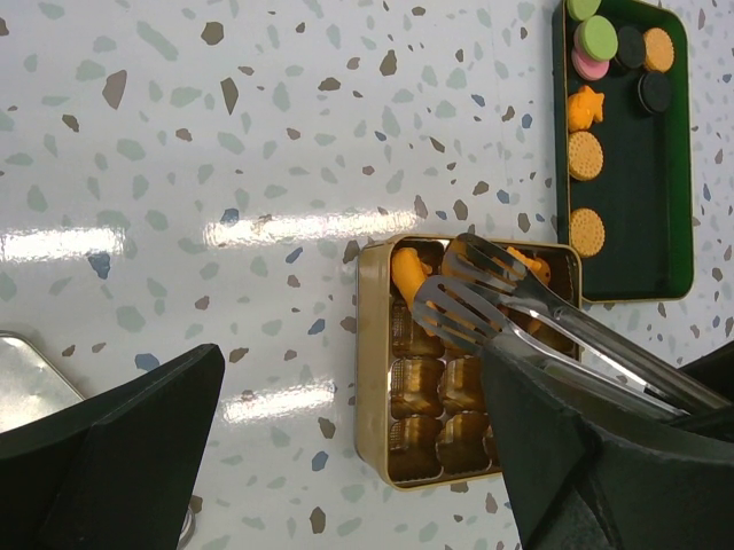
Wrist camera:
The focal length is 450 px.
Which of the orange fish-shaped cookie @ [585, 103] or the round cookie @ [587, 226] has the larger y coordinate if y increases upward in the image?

the orange fish-shaped cookie

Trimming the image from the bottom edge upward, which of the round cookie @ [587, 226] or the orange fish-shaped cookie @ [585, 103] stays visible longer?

the orange fish-shaped cookie

